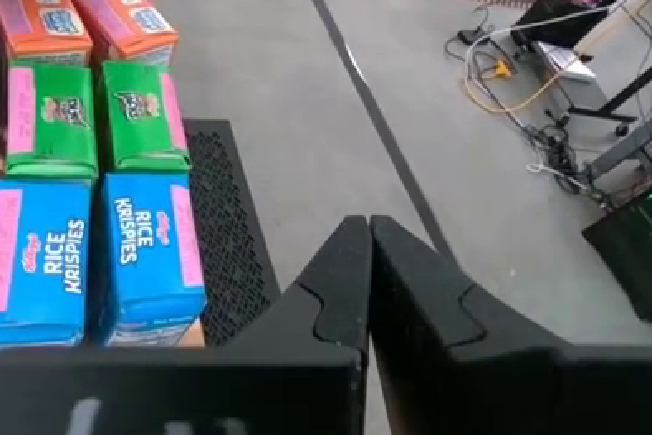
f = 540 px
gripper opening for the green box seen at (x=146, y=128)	3.9 cm.
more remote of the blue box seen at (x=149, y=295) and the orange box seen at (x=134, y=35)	The orange box.
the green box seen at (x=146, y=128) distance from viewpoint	28.8 cm.
